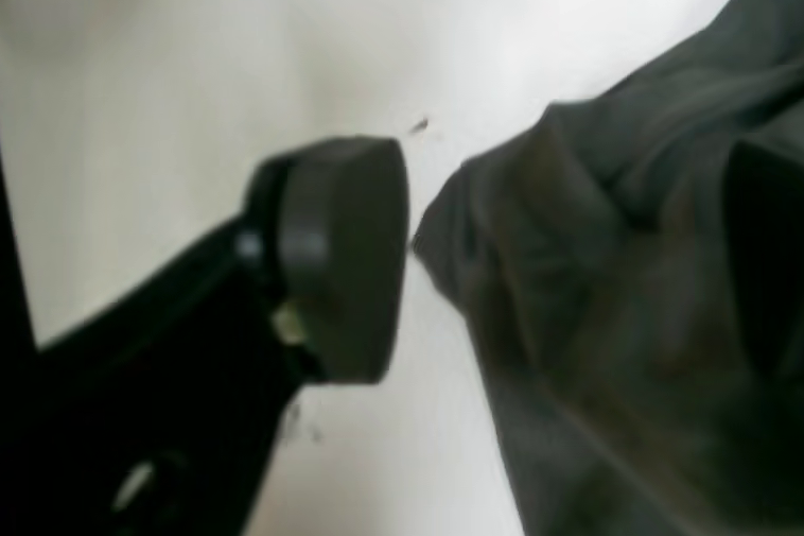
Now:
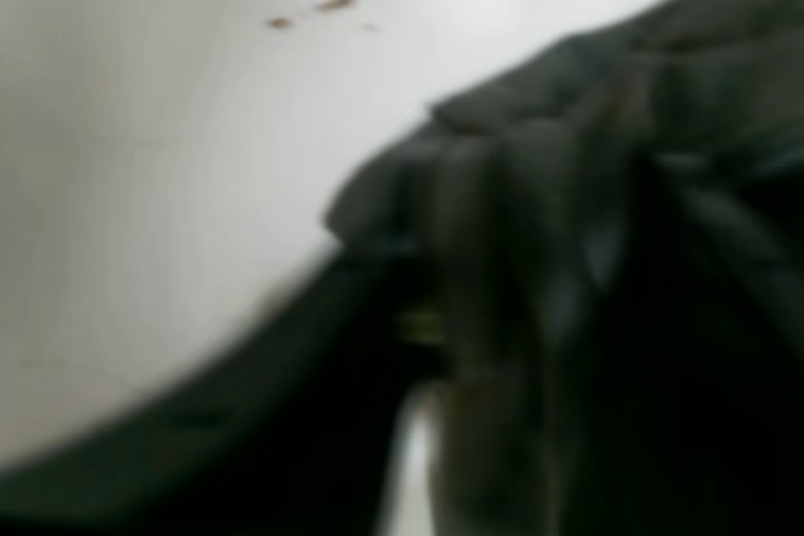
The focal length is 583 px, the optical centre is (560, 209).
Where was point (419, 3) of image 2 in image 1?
[475, 116]
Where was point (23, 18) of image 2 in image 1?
[246, 169]
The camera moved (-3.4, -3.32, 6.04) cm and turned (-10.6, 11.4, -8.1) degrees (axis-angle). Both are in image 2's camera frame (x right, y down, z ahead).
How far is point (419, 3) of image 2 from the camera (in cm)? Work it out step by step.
Same point in image 1: (475, 116)
Lens distortion: small
Corrected for the turn = (475, 116) rotated by (10.6, -11.4, 8.1) degrees = (367, -28)
Parallax in x = 367 − 419 = -52 px
Pixels from centre = 367 − 560 = -193 px
Depth = (focal length × move right − pixels from centre × move ahead) / parallax = (583 × (-3.4) − (-193) × 6.04) / (-52) = (-1982.2 − (-1165.72)) / (-52) = -816.48 / (-52) = 15.7 cm
